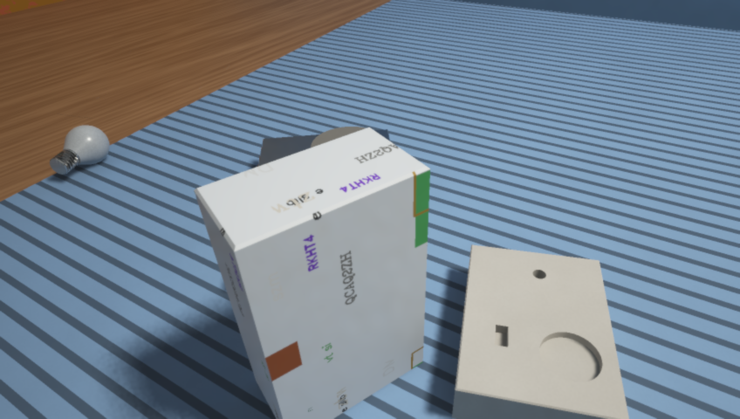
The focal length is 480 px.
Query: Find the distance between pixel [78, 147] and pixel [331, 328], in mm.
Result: 245 mm
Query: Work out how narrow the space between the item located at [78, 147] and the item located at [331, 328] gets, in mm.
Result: 201 mm
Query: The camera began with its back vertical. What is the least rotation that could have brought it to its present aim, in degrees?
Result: 38°
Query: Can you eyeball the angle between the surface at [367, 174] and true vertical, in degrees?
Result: 90°
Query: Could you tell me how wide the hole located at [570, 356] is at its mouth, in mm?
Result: 21 mm
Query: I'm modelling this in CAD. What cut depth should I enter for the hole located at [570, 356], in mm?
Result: 3 mm
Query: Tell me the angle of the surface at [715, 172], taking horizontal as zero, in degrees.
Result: 0°
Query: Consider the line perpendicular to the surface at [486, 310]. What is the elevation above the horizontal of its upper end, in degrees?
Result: 90°
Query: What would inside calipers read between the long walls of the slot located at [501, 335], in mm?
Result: 5 mm
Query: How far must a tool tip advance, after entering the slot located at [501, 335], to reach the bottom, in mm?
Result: 4 mm
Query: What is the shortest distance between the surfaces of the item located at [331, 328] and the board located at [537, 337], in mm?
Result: 13 mm
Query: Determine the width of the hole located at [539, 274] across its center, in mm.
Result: 5 mm
